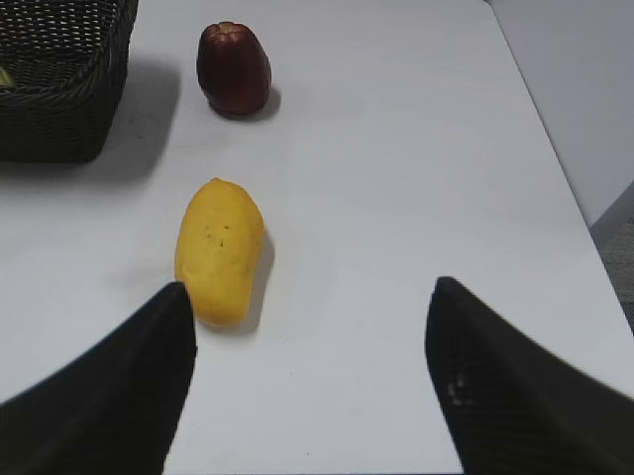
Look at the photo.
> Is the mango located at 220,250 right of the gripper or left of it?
Left.
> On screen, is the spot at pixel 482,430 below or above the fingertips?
Below.
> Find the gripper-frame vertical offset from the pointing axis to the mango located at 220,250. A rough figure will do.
9 centimetres down.
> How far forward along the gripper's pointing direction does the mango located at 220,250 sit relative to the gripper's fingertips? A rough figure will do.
Approx. 21 centimetres.
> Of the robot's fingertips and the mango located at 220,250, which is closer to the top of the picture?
The mango located at 220,250.
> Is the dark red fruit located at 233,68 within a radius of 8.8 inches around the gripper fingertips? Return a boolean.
False
